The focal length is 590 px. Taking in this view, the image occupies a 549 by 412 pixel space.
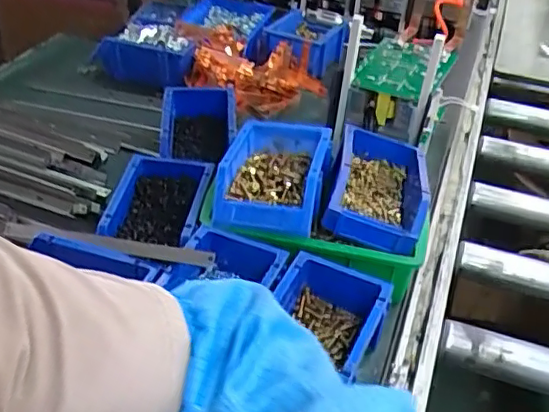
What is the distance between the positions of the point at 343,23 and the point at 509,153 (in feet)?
1.44

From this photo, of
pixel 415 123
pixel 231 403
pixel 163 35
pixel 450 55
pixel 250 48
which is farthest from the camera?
pixel 250 48

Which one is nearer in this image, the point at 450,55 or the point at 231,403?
the point at 231,403

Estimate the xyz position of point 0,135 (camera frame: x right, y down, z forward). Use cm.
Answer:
(-37.5, -9.6, 80.6)

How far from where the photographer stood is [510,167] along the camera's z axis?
102.5 cm

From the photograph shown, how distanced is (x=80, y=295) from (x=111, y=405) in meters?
0.05

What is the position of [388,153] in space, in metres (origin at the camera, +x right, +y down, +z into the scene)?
(0.138, -0.064, 0.713)

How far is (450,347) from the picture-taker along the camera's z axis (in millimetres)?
667

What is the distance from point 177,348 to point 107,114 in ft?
2.36

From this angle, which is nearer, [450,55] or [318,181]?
[318,181]

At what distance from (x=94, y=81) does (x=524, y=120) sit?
78.9 cm

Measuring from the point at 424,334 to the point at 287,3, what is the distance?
36.62 inches

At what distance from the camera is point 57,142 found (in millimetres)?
820

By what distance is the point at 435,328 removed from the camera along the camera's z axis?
2.144 ft

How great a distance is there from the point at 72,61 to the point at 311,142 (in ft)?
1.86

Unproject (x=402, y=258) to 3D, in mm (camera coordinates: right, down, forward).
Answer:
(132, 54, 606)

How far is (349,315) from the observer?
0.60 m

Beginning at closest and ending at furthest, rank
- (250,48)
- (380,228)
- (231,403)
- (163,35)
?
1. (231,403)
2. (380,228)
3. (163,35)
4. (250,48)

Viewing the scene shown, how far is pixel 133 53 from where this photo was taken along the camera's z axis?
3.206 ft

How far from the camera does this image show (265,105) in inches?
38.22

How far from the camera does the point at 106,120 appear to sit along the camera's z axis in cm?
91.1

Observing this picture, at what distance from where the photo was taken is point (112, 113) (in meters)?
0.94

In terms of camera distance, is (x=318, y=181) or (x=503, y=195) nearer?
(x=318, y=181)
